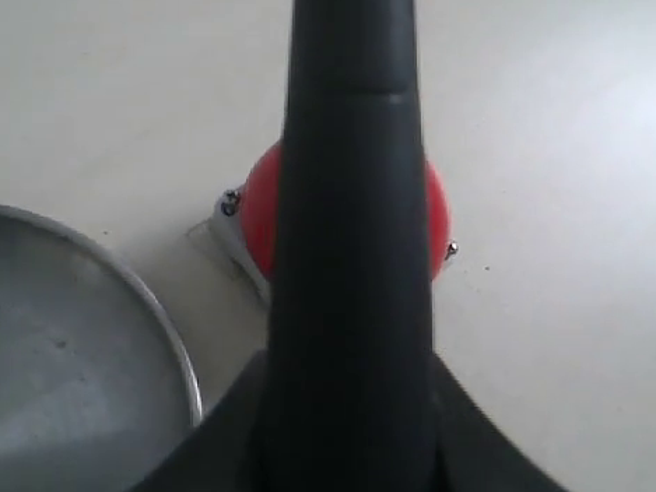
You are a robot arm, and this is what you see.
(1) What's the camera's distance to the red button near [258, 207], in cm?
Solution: 27.6
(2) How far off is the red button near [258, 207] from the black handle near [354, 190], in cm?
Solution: 19.6
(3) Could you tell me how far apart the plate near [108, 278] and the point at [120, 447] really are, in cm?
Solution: 6.7
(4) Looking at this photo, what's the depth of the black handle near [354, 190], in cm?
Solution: 8.2
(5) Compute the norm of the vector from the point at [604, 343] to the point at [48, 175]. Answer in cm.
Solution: 28.3
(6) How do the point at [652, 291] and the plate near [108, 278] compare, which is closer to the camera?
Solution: plate near [108, 278]
